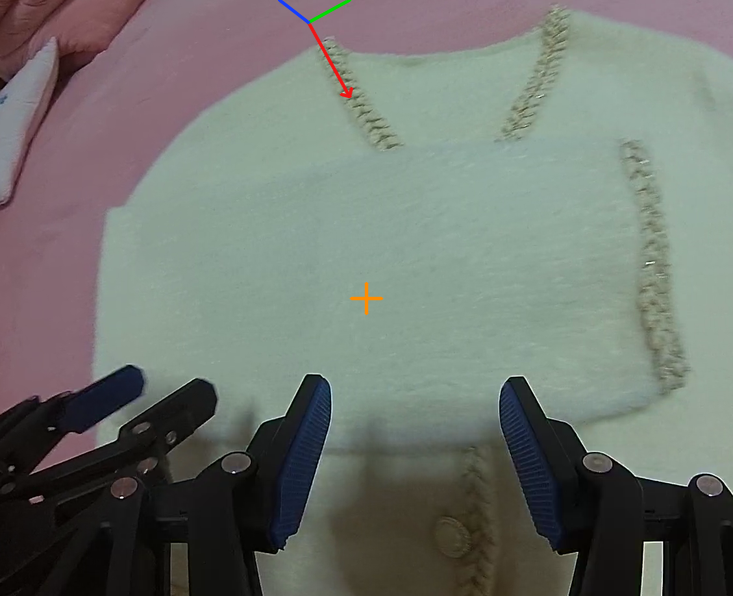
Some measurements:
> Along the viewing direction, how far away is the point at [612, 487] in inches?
Around 2.6 inches.
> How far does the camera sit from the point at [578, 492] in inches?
Around 2.8 inches.
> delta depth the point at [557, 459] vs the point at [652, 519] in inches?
Around 0.9 inches.
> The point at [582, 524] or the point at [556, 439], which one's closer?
The point at [582, 524].
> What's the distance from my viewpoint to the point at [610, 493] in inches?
Around 2.6 inches.
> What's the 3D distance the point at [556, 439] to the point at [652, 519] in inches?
Around 1.3 inches.
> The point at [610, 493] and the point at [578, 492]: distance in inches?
Around 0.3 inches.
